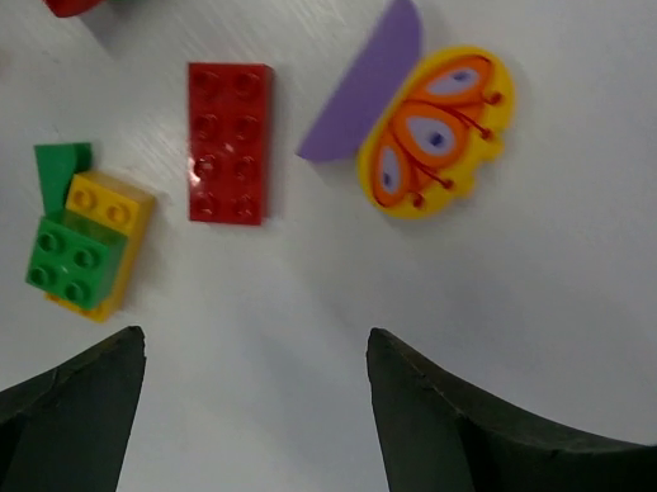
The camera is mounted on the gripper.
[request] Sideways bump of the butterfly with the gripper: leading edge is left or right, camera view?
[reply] Right
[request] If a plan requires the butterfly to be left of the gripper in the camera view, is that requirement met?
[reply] No
